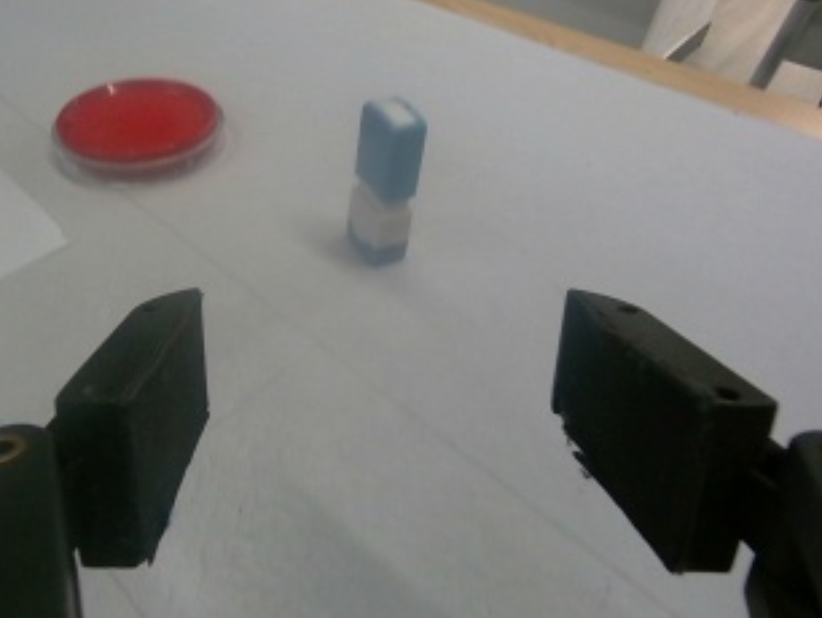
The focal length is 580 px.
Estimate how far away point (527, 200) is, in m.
0.265
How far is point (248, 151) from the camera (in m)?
0.286
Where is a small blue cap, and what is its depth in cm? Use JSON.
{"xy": [390, 133], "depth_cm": 19.3}
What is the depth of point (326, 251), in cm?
23.5
